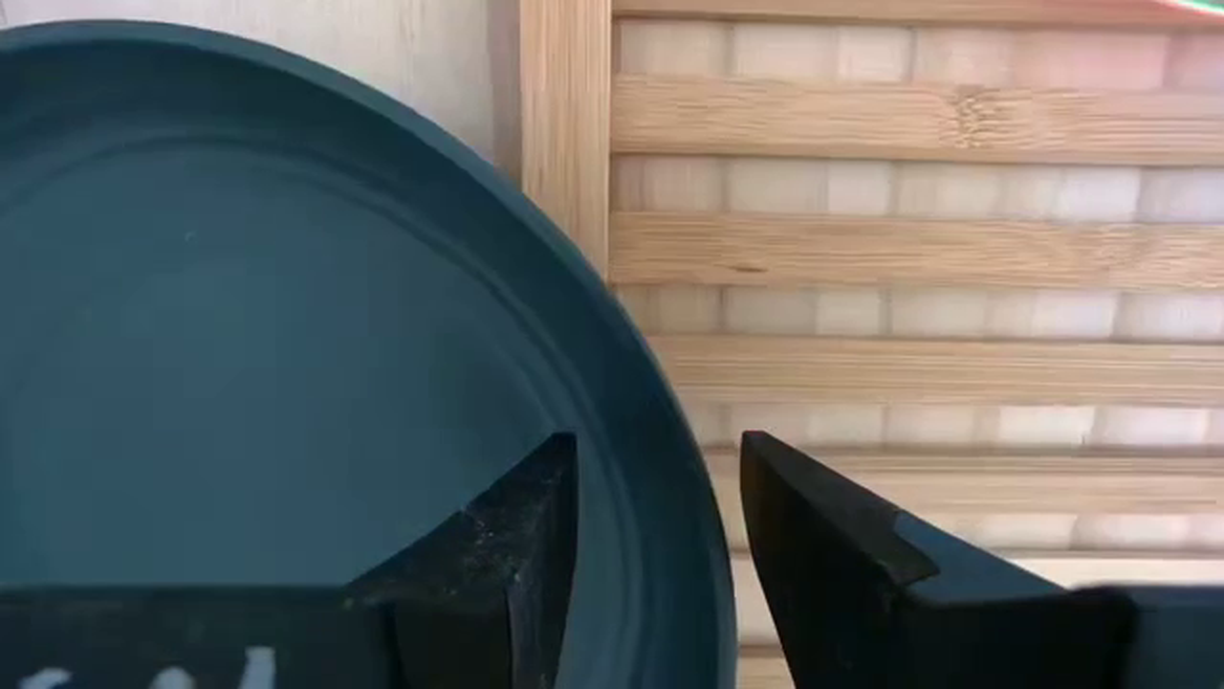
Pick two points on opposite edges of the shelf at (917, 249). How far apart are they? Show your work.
True span ≈ 1.5 cm
Opposite edges: (917, 219), (917, 286)
Apparent span = 286 − 219 = 67 px
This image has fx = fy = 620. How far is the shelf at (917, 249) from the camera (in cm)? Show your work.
Depth = focal length × true span ÷ apparent span = 620 × 1.5 ÷ 67 = 13.9 cm
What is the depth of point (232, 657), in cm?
3.5
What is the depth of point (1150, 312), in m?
0.140
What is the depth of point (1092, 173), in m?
0.133
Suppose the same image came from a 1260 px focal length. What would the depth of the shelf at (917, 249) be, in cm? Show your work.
Depth = focal length × true span ÷ apparent span = 1260 × 1.5 ÷ 67 = 28.2 cm
